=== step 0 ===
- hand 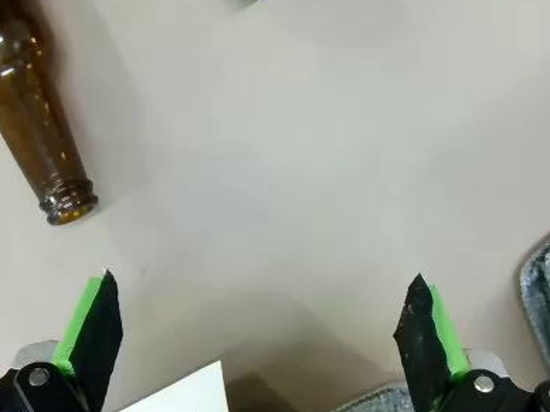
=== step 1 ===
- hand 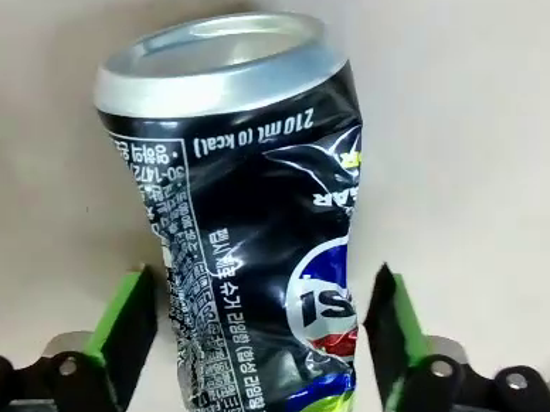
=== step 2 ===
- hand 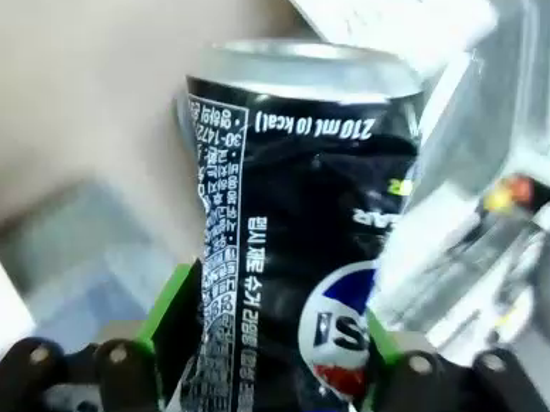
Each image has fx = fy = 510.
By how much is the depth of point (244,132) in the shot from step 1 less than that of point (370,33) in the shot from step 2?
15.1 centimetres
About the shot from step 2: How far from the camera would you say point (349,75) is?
9.5 centimetres
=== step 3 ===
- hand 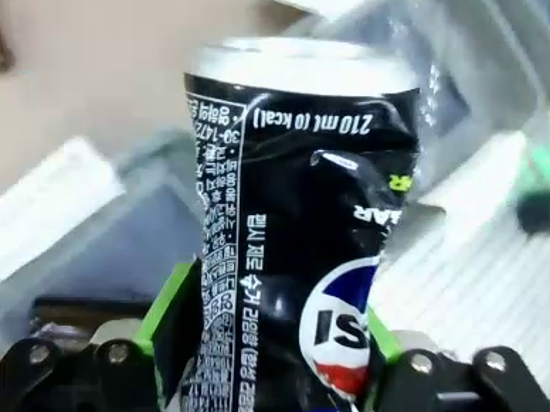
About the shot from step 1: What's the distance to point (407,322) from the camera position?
12.0 centimetres
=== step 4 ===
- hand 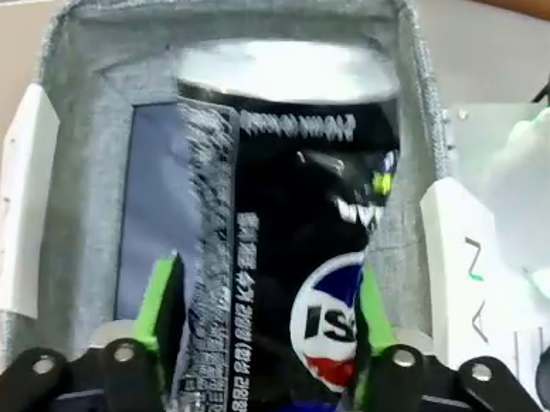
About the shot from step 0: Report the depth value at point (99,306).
12.3 centimetres
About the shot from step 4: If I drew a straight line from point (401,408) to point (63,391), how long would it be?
7.2 centimetres
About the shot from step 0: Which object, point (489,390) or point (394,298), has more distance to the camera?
point (394,298)
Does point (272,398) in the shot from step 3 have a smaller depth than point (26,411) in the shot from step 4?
no
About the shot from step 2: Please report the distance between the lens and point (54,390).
9.8 centimetres
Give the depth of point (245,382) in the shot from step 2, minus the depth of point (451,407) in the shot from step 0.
2.9 centimetres
